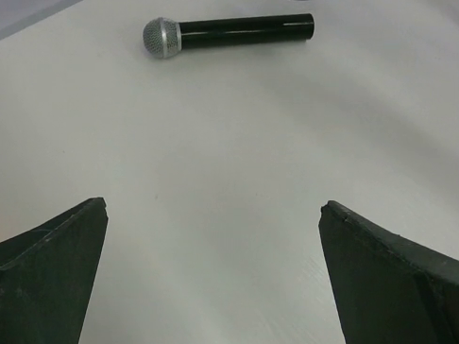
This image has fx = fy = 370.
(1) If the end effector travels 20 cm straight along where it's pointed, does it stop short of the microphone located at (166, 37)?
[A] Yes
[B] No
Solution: A
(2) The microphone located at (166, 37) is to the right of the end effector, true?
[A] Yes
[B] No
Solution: B
